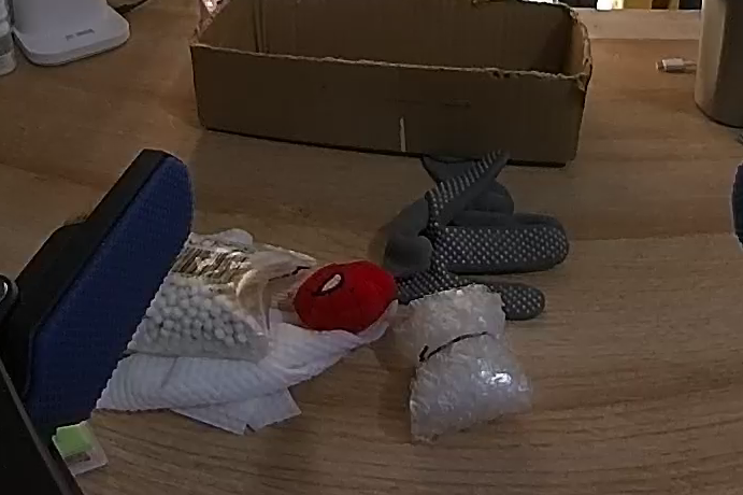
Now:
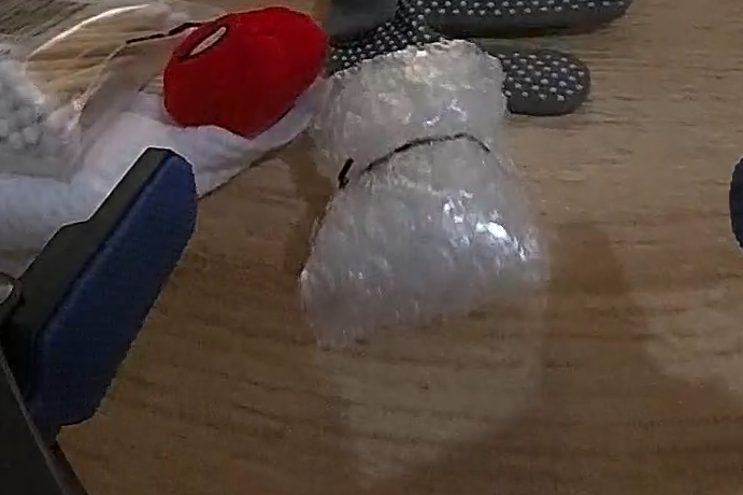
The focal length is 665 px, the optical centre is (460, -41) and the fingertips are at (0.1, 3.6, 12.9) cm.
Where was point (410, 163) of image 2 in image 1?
[462, 347]
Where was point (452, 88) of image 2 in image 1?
[479, 311]
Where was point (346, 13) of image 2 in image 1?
[399, 263]
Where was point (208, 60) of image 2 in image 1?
[334, 295]
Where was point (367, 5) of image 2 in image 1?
[413, 260]
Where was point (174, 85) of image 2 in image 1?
[313, 308]
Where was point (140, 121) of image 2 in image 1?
[290, 327]
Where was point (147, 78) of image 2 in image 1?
[278, 300]
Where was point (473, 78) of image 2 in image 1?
[489, 305]
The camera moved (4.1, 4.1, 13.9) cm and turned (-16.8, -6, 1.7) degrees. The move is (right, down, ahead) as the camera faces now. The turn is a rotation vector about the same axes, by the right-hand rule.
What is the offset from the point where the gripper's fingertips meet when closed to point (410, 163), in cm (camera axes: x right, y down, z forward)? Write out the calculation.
In image 1: (462, 347)
Lens distortion: significant, but it mostly cancels in the depth
Corrected for the turn = (462, 347) rotated by (16.8, 6, -1.7) degrees = (536, 118)
Parallax in x = 536 - 410 = 126 px
Pixels from centre = 536 - 460 = 76 px
Depth = (focal length * move right - pixels from centre * move ahead) / parallax = (665 * 4.1 - 76 * 13.9) / 126 = (2726.5 - 1056.4) / 126 = 1670.1 / 126 = 13.3 cm
Right of the camera = (x - centre x) * depth / focal length = (410 - 460) * 13.3 / 665 = -1.0 cm
Down from the camera = (y - centre y) * depth / focal length = (163 - (-41)) * 13.3 / 665 = 4.1 cm
From the fingertips = (right, down, depth) - fingertips = (-1.0, 4.1, 13.3) - (0.1, 3.6, 12.9) = (-1.1, 0.5, 0.4) cm
Between the fingers? yes
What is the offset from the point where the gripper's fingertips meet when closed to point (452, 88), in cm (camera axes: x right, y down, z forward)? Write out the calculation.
In image 1: (479, 311)
Lens distortion: significant, but it mostly cancels in the depth
Corrected for the turn = (479, 311) rotated by (16.8, 6, -1.7) degrees = (551, 90)
Parallax in x = 551 - 452 = 99 px
Pixels from centre = 551 - 460 = 91 px
Depth = (focal length * move right - pixels from centre * move ahead) / parallax = (665 * 4.1 - 91 * 13.9) / 99 = (2726.5 - 1264.9) / 99 = 1461.6 / 99 = 14.8 cm
Right of the camera = (x - centre x) * depth / focal length = (452 - 460) * 14.8 / 665 = -0.2 cm
Down from the camera = (y - centre y) * depth / focal length = (88 - (-41)) * 14.8 / 665 = 2.9 cm
From the fingertips = (right, down, depth) - fingertips = (-0.2, 2.9, 14.8) - (0.1, 3.6, 12.9) = (-0.3, -0.7, 1.9) cm
Between the fingers? no
